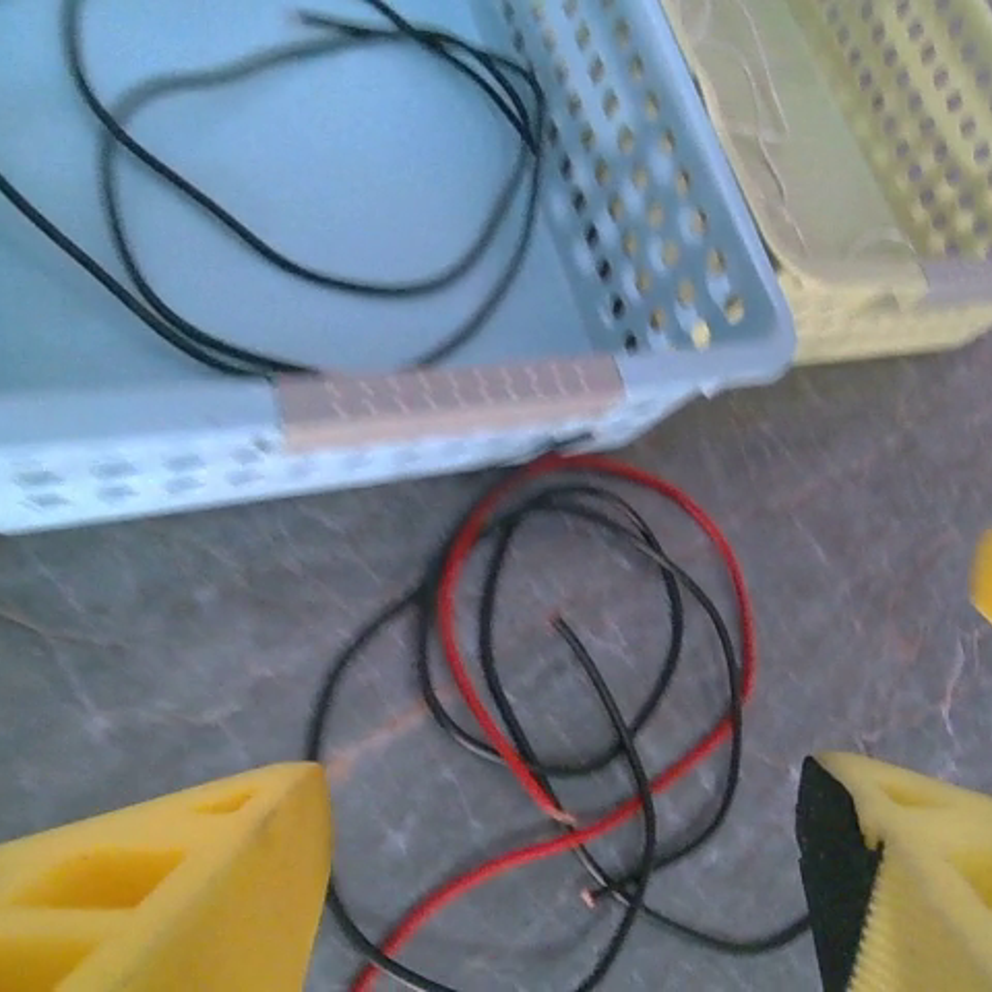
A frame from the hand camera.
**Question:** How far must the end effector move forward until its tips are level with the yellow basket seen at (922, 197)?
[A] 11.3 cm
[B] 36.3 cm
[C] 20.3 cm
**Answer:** [B]

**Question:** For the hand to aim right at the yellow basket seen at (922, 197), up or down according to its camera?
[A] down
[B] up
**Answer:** [B]

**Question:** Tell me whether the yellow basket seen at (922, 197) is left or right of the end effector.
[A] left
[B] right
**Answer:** [B]

